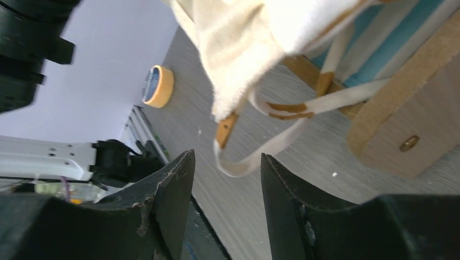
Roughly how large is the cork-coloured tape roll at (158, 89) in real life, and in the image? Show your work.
True span ≈ 10.1 cm
Opposite edges: (152, 106), (165, 68)
Apparent span = sqrt((165 - 152)^2 + (106 - 68)^2) = 40 px
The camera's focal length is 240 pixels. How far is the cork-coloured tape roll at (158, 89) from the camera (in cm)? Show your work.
Distance from the camera = focal length * true span / apparent span = 240 * 10.1 / 40 = 60.6 cm
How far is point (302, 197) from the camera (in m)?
0.076
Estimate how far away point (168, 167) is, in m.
0.113
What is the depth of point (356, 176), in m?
0.243
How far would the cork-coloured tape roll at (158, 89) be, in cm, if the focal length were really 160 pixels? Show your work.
Distance from the camera = focal length * true span / apparent span = 160 * 10.1 / 40 = 40.4 cm
